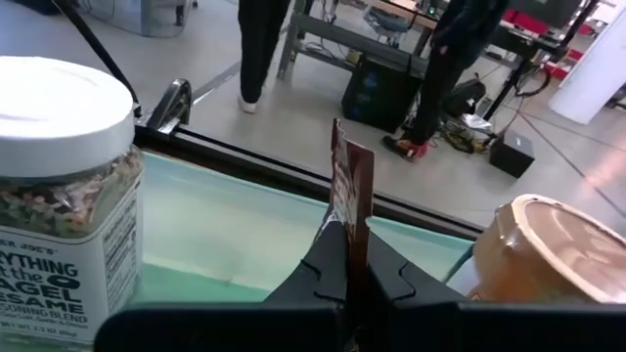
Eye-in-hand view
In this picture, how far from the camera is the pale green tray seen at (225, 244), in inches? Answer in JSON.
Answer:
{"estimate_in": 7.8}
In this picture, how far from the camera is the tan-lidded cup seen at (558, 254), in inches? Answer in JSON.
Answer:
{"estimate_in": 3.9}
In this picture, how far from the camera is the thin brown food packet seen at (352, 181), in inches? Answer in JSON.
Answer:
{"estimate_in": 3.4}
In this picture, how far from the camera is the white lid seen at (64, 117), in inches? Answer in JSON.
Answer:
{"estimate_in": 3.2}
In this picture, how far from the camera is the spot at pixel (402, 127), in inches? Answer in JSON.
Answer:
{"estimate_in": 99.8}
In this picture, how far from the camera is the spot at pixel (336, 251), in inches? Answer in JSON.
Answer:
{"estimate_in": 3.2}
